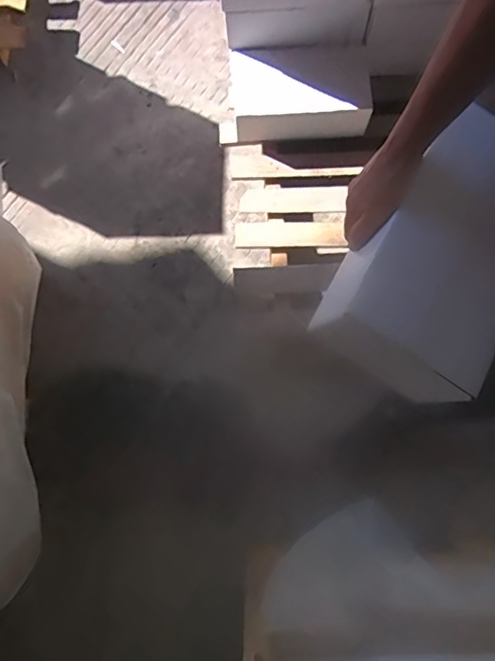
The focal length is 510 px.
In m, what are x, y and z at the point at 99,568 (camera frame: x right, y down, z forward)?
(-0.332, 0.533, 1.135)

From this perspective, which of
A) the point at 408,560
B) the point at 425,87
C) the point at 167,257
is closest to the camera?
the point at 425,87

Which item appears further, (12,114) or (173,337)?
(12,114)

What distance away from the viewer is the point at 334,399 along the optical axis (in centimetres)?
114.5

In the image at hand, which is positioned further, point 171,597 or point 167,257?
point 167,257

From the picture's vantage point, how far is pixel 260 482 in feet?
3.767

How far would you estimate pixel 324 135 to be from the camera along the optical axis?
1.280m

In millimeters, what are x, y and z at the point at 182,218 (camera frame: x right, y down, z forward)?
(-167, -290, 1309)

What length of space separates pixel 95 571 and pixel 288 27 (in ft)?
4.314

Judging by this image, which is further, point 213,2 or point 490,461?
point 213,2

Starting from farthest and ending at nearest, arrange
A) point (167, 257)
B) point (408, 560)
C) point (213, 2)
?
point (213, 2) → point (167, 257) → point (408, 560)

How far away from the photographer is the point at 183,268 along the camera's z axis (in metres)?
1.275

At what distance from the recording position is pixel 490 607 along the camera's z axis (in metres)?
1.067

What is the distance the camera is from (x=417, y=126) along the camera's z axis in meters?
0.502

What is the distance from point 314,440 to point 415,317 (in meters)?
0.657

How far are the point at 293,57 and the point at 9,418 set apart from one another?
1019 millimetres

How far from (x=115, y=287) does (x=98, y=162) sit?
34.3cm

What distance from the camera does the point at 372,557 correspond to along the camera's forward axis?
1074 millimetres

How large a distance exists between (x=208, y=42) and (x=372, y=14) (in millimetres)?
508

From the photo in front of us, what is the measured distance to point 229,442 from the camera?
117.1cm

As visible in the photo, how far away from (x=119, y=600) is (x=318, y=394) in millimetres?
628

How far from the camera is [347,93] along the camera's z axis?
122.1 cm

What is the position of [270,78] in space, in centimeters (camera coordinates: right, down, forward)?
(5.4, -59.8, 120.4)
